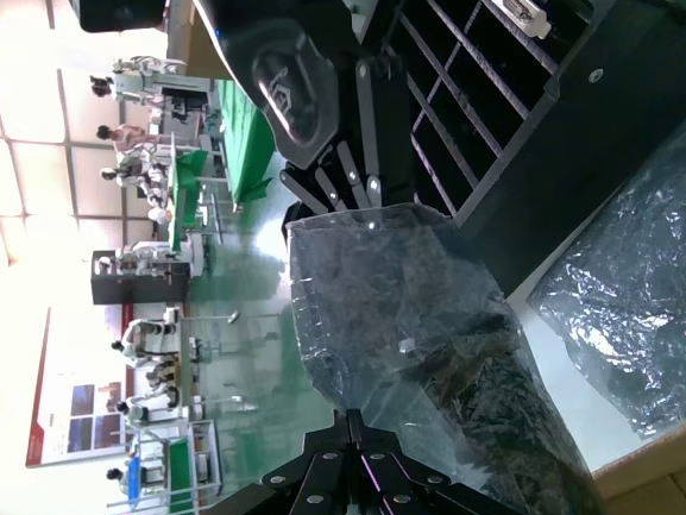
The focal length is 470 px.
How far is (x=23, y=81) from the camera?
6.184 meters

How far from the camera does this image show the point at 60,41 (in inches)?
214.61

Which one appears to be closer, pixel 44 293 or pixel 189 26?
pixel 189 26

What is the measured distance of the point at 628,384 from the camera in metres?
0.415

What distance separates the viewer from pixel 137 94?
5.195 m

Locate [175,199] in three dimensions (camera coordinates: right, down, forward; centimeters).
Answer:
(-197.8, -68.7, 543.1)

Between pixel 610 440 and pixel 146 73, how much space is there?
18.364 ft

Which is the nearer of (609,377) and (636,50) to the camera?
(636,50)

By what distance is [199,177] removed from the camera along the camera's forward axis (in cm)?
558.7

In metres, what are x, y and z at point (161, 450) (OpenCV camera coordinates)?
(-2.573, 2.721, 6.500)

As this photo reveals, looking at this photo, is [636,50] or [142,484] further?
[142,484]

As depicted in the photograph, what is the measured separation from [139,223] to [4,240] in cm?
234.7

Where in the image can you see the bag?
[411, 315]

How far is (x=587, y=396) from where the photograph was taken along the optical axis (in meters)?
0.469

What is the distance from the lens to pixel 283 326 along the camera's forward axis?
3.953 meters

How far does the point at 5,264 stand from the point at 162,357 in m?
5.474

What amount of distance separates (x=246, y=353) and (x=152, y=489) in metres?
2.754

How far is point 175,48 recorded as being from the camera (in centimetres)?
588.8
